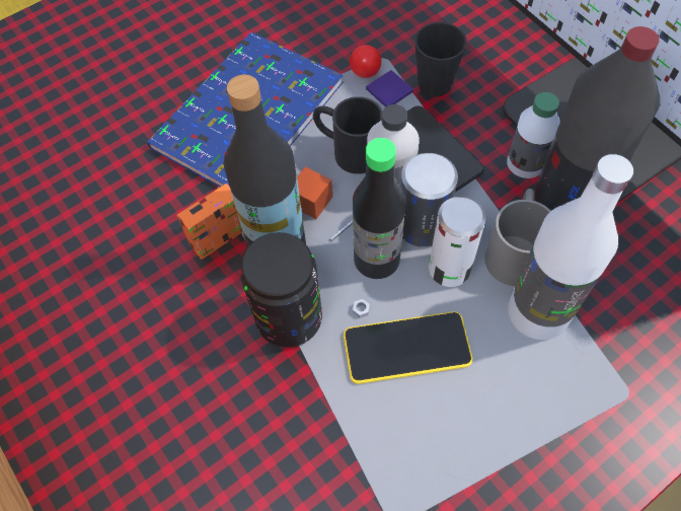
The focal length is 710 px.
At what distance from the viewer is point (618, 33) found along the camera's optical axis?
2.832ft

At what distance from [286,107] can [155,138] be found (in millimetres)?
190

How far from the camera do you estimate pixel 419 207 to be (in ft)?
2.742

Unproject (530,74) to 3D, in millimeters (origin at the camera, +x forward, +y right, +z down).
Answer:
(1057, 284, -270)

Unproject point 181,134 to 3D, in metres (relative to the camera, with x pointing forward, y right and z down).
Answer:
(1.001, -0.224, -0.171)

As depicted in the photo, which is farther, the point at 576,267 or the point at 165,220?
the point at 165,220

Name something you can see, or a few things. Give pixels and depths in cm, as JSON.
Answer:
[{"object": "box", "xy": [211, 221], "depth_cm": 87.2}, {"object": "phone", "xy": [406, 347], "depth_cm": 84.7}, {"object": "bottle", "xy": [378, 213], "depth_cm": 77.0}]

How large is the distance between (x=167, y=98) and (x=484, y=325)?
57.0 cm

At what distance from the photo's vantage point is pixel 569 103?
29.86 inches

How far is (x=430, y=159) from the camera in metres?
0.838

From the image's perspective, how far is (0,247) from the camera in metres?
0.939

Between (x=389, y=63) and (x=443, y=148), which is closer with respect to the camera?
(x=443, y=148)

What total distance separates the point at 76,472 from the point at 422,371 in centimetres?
40.9

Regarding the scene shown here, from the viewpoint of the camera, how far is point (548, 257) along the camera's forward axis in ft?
2.320

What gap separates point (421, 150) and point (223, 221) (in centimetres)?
29.5

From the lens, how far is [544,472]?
782 millimetres

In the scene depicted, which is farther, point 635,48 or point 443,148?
point 443,148

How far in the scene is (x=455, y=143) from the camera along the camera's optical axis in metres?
0.989
